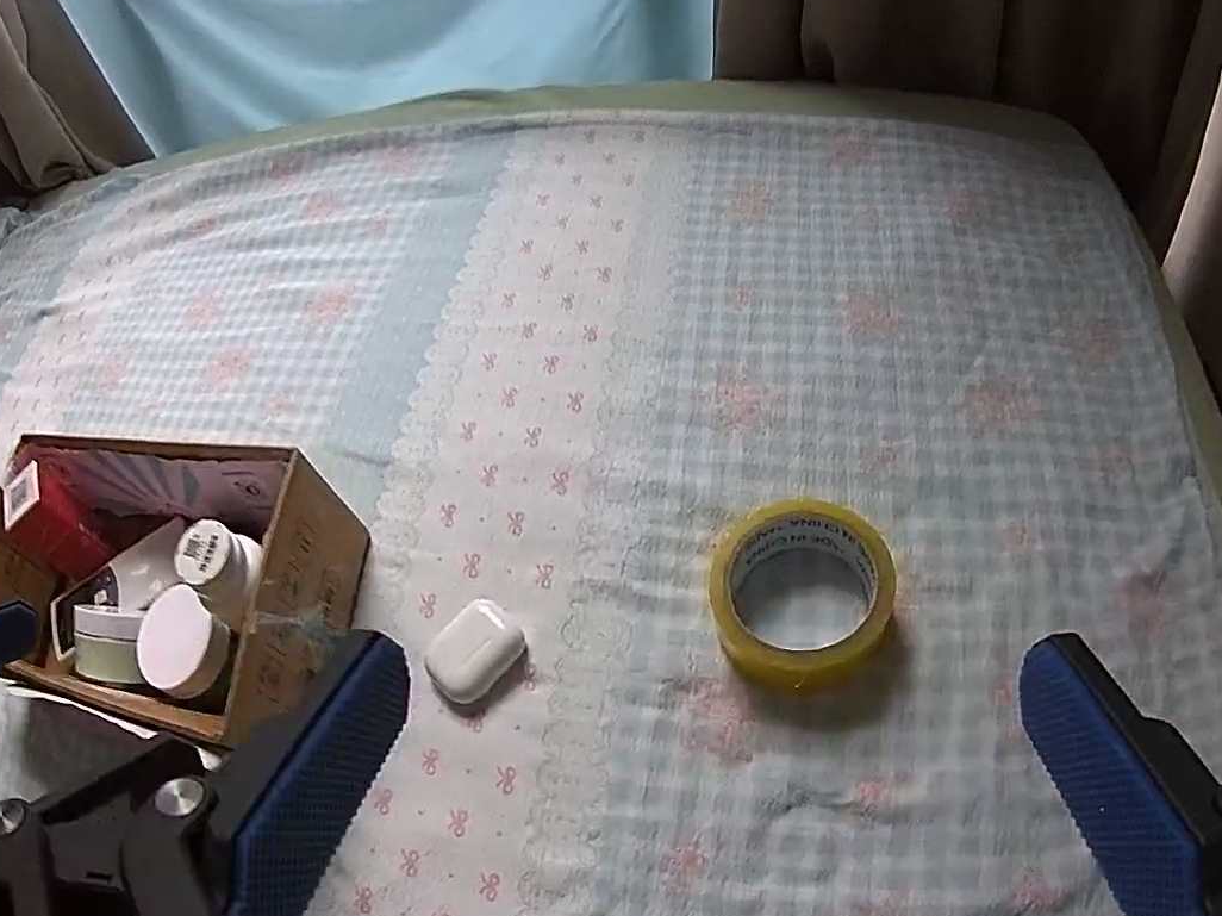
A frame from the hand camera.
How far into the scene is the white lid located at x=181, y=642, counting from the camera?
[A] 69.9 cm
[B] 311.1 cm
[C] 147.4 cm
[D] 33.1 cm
D
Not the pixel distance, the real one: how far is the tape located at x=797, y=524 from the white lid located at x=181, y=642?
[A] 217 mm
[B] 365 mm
B
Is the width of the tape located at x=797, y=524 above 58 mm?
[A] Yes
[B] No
A
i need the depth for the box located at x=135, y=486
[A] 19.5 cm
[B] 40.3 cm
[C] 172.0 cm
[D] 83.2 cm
B
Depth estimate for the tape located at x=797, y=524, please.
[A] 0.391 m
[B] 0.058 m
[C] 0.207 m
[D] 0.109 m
A
